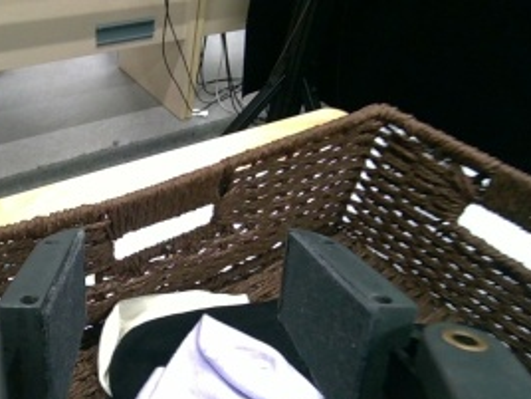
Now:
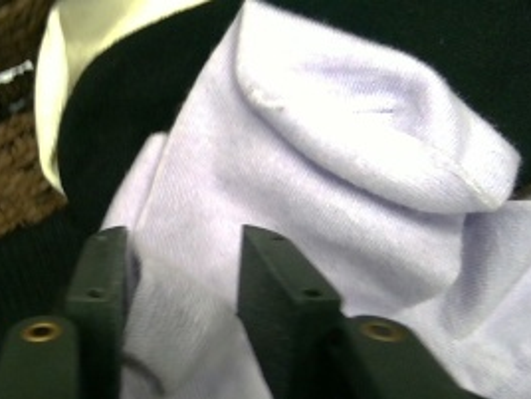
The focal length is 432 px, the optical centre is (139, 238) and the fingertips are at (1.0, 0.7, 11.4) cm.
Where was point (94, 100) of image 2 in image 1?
[130, 347]
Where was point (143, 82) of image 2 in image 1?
[154, 342]
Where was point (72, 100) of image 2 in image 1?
[119, 346]
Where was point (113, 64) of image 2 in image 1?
[141, 332]
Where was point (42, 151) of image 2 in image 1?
[100, 369]
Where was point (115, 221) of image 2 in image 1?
out of view
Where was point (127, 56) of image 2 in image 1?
[148, 329]
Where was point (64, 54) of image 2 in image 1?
[118, 324]
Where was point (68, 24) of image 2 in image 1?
[121, 311]
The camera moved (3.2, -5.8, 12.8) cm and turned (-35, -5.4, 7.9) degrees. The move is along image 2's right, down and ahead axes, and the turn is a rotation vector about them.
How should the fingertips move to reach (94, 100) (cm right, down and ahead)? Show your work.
Same point in image 1: (130, 347)
Lens distortion: small
Corrected for the turn = (130, 347) rotated by (35, 5.4, -7.9) degrees = (169, 71)
Parallax in x = 169 - 94 = 75 px
Pixels from centre = 169 - 139 = 30 px
Depth = (focal length × move right - pixels from centre × move ahead) / parallax = (432 × 3.2 - 30 × 12.8) / 75 = (1382.4 - 384) / 75 = 998.4 / 75 = 13.3 cm
Right of the camera = (x - centre x) × depth / focal length = (94 - 139) × 13.3 / 432 = -1.4 cm
Down from the camera = (y - centre y) × depth / focal length = (100 - 238) × 13.3 / 432 = -4.2 cm
From the fingertips = (right, down, depth) - fingertips = (-1.4, -4.2, 13.3) - (1.0, 0.7, 11.4) = (-2.4, -4.9, 1.9) cm
Would closing now pinch that exact spot? no
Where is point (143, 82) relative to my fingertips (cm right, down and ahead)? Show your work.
Same point in image 1: (154, 342)
Lens distortion: small
Corrected for the turn = (154, 342) rotated by (35, 5.4, -7.9) degrees = (193, 62)
Parallax in x = 193 - 143 = 50 px
Pixels from centre = 193 - 139 = 54 px
Depth = (focal length × move right - pixels from centre × move ahead) / parallax = (432 × 3.2 - 54 × 12.8) / 50 = (1382.4 - 691.2) / 50 = 691.2 / 50 = 13.8 cm
Right of the camera = (x - centre x) × depth / focal length = (143 - 139) × 13.8 / 432 = 0.1 cm
Down from the camera = (y - centre y) × depth / focal length = (82 - 238) × 13.8 / 432 = -5.0 cm
From the fingertips = (right, down, depth) - fingertips = (0.1, -5.0, 13.8) - (1.0, 0.7, 11.4) = (-0.9, -5.7, 2.4) cm
Would closing now pinch that exact spot? no
